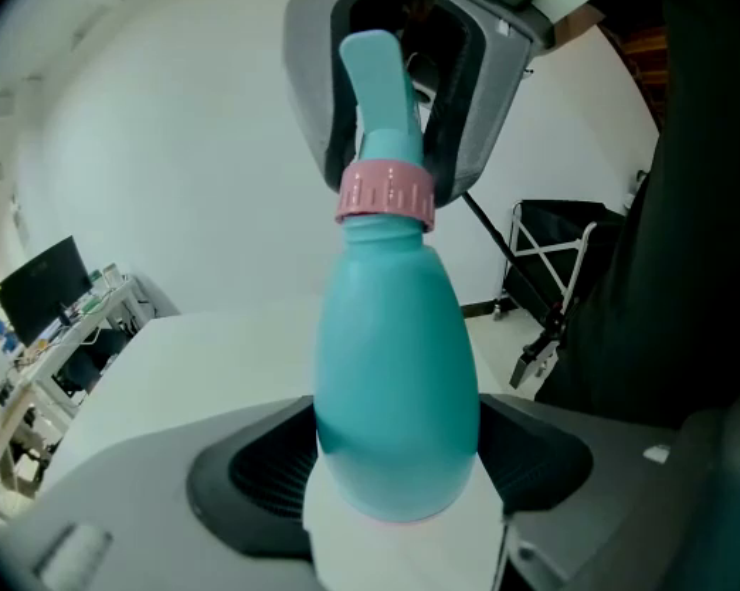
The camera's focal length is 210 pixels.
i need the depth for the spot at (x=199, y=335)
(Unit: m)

0.392m

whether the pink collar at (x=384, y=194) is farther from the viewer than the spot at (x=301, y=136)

no

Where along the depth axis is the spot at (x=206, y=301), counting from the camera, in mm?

1270mm

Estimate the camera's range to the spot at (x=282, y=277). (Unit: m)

1.200m

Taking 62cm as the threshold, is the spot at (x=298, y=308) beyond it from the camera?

no

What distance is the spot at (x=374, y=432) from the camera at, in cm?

5.7cm

